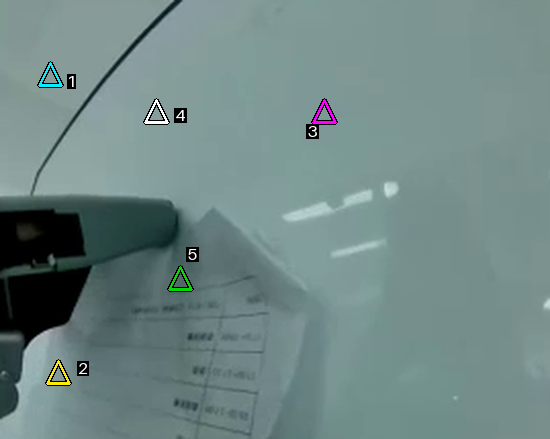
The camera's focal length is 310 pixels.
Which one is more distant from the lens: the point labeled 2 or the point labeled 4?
the point labeled 4

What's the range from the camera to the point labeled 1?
approx. 2441 mm

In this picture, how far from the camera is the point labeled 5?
approx. 164 mm

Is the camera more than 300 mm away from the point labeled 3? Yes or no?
no

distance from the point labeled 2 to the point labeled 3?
approx. 292 mm

